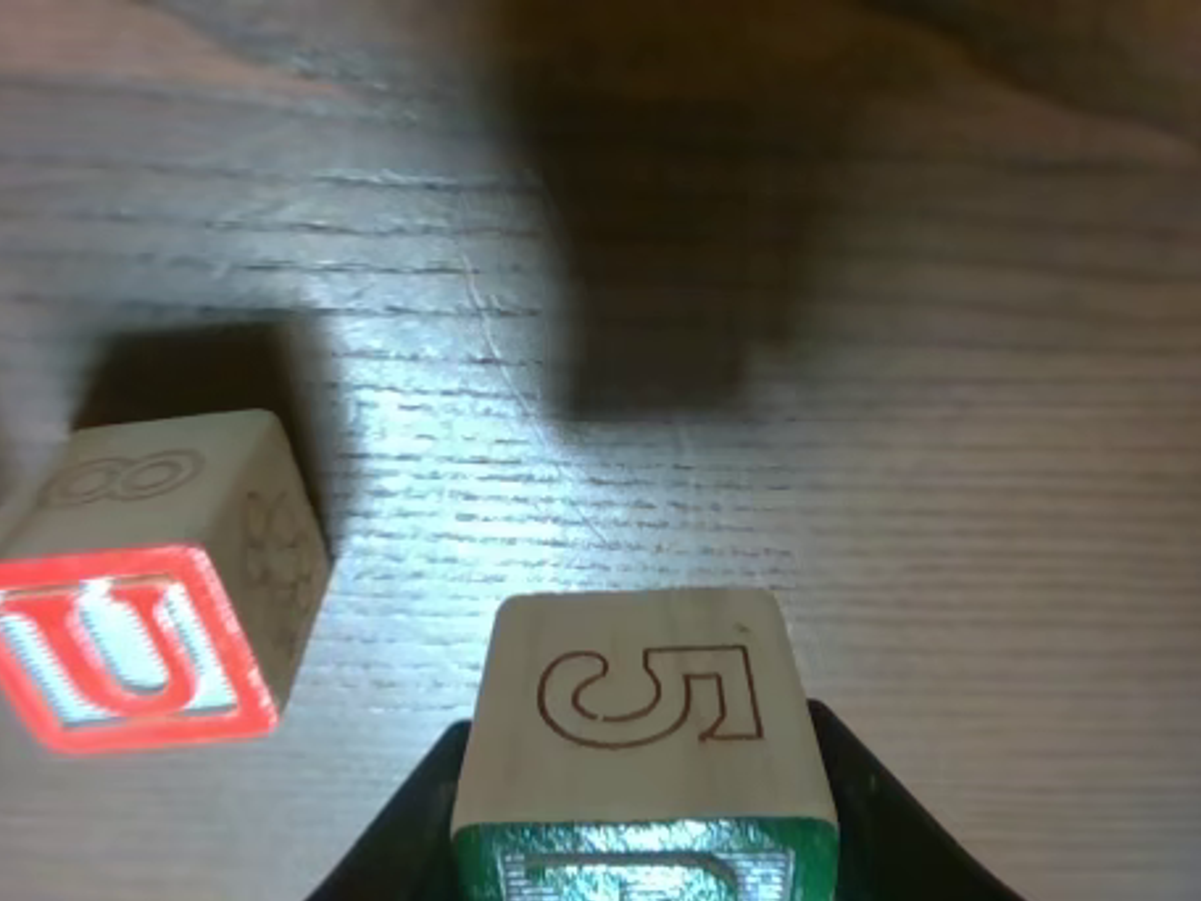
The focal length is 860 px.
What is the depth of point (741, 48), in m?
0.095
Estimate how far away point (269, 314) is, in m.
0.108
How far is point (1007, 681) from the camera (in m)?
0.152
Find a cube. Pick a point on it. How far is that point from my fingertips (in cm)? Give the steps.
Where the fingertips would meet: at (616, 783), depth ≈ 9.5 cm
Cube: at (641, 818), depth ≈ 7.2 cm
Ahead = object depth - fingertip depth = 7.2 - 9.5 = -2.3 cm
Right of the fingertips ≈ 0.2 cm
Down from the fingertips ≈ -0.6 cm
Total distance = sqrt(ahead^2 + right^2 + down^2) = sqrt((-2.3)^2 + 0.2^2 + (-0.6)^2) = 2.4 cm
